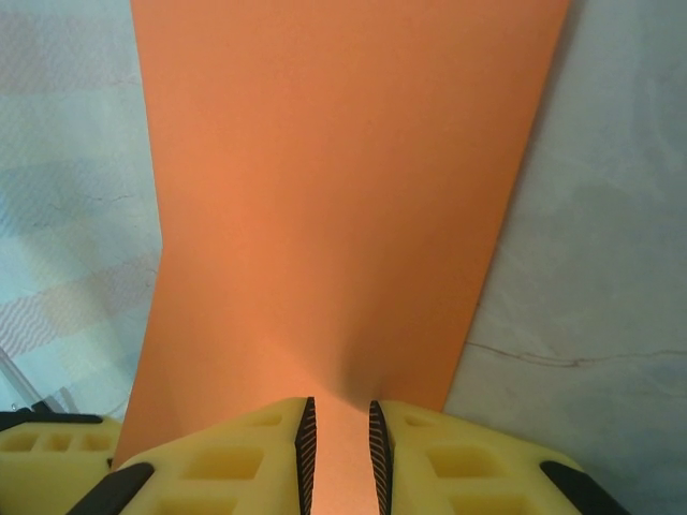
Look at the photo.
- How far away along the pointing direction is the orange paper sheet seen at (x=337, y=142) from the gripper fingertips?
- 8 millimetres
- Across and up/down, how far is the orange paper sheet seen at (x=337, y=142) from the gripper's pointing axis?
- left 2 millimetres; up 58 millimetres
